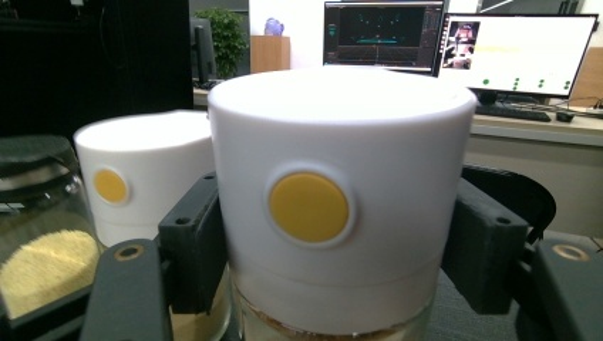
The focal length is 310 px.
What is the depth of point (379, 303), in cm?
6.8
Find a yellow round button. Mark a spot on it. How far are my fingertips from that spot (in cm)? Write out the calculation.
Where the fingertips would meet: pixel (324, 187), depth ≈ 11.2 cm
Yellow round button: pixel (309, 202), depth ≈ 5.7 cm
Forward = object depth - fingertip depth = 5.7 - 11.2 = -5.5 cm
Right of the fingertips ≈ -0.7 cm
Down from the fingertips ≈ 0.0 cm
Total distance = √(forward² + right² + down²) = √((-5.5)² + (-0.7)² + 0.0²) = 5.5 cm
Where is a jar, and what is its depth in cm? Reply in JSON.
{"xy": [49, 242], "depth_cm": 18.1}
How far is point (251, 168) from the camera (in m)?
0.060
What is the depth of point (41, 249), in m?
0.180
